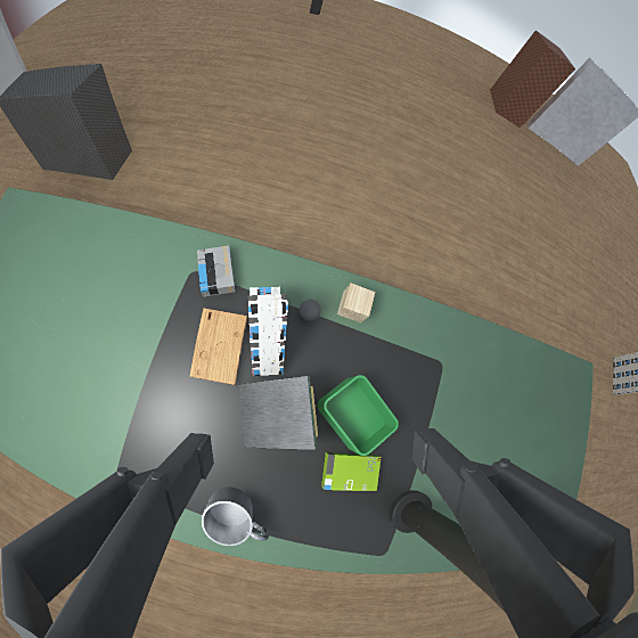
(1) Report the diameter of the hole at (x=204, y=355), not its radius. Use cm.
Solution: Approx. 1.6 cm
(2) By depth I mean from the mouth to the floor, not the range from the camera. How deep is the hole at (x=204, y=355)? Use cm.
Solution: Approx. 0.7 cm
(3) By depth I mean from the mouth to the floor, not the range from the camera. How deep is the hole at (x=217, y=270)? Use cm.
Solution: Approx. 0.5 cm
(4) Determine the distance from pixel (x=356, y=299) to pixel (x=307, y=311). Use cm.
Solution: Approx. 9.2 cm
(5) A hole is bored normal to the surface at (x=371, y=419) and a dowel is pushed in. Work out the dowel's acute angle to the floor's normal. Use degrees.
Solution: Approx. 0 deg
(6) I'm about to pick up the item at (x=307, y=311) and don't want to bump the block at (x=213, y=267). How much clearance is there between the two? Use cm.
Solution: Approx. 12.5 cm
